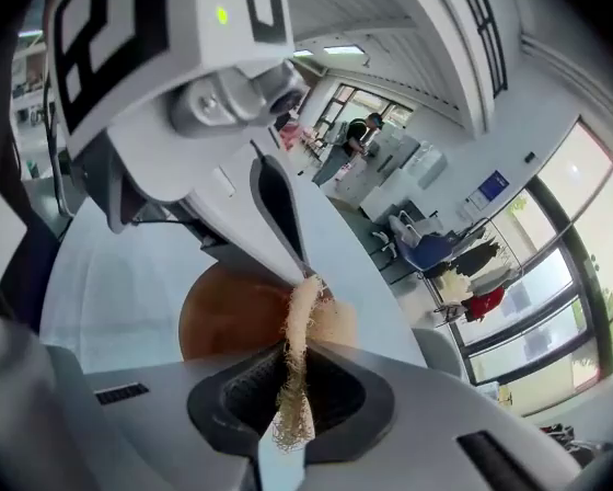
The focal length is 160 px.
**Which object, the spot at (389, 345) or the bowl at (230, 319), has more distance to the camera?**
The spot at (389, 345)

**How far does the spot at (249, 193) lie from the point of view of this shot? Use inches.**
2.8 inches

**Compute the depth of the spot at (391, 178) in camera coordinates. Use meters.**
2.822 meters

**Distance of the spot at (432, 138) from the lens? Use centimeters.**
237.2 centimeters

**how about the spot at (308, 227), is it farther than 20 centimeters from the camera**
Yes

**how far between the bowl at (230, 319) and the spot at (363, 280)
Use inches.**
14.2 inches

